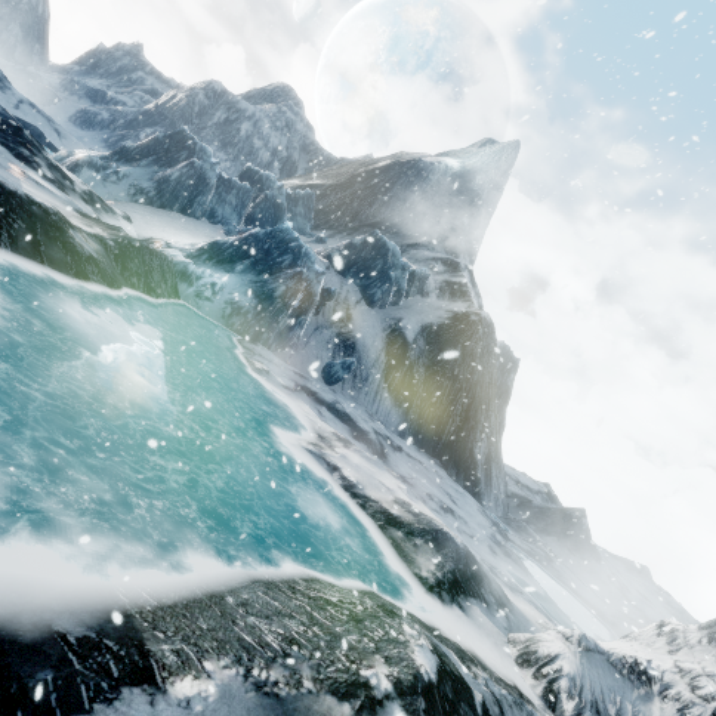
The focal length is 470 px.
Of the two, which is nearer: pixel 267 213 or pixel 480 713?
pixel 480 713

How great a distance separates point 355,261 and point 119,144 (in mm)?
54445

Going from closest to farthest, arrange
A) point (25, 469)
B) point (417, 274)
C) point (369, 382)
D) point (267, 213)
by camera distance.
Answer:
point (25, 469), point (369, 382), point (417, 274), point (267, 213)

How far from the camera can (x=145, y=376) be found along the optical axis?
10.1 meters

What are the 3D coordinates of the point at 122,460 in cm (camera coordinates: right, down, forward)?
(-330, 144, 650)

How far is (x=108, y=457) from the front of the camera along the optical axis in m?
6.35

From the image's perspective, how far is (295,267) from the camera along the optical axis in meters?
26.2

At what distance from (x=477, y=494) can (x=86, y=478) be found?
26.9 meters

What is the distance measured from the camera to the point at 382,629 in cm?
510

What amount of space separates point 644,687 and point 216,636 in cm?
1014

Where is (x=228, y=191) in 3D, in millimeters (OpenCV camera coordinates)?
(-10027, -12813, 36842)

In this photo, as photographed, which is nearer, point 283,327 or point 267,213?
point 283,327

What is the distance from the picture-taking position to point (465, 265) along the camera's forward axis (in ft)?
140

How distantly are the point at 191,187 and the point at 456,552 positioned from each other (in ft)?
101

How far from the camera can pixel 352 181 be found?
159ft

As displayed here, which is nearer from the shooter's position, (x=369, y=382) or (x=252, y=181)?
(x=369, y=382)

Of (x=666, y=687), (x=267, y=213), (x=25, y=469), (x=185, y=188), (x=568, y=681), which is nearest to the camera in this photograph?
(x=25, y=469)

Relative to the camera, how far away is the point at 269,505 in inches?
337

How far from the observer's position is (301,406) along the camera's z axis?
1724 centimetres

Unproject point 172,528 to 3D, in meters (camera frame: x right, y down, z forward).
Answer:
(-2.35, 2.16, 5.88)

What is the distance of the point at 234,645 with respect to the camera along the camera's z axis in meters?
4.03

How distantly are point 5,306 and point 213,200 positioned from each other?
3008 cm

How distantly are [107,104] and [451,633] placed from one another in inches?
3688
